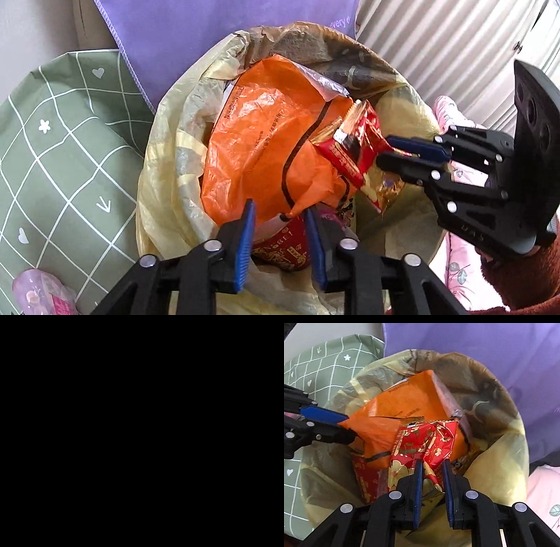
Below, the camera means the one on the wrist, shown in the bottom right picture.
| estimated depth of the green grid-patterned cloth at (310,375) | 11.0 inches |
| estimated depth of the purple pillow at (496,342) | 7.7 inches |
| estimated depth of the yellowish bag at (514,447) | 4.0 inches |
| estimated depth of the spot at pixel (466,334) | 7.6 inches |
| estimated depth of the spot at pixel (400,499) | 3.1 inches |
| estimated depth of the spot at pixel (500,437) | 4.9 inches |
